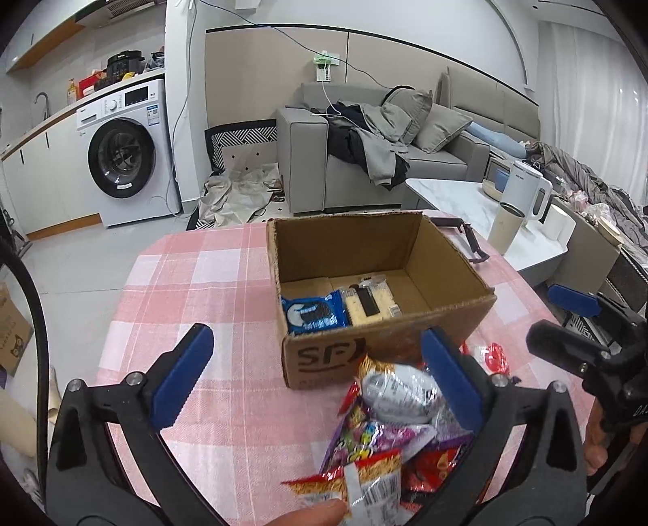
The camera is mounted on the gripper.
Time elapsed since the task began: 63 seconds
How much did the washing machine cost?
I can't tell its price from the photo.
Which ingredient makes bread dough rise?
Yeast.
depth of the open cardboard box at pixel (324,360)
Use cm. A rough figure will do. Digits only.
23
The pale yellow wafer pack at pixel (369,304) is how far from the camera? Use cm. A rough figure will do. Digits only.
35
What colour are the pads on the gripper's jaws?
Blue.
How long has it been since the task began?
63 seconds.
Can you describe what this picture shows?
Black gripper arms with blue pads reach over a pink checked tablecloth holding an open cardboard box and packaged snacks, with a sofa and a washing machine in the room behind.
How far is the washing machine at pixel (122,158) from me, looking through this camera? Use cm. A rough figure will do. Digits only.
135
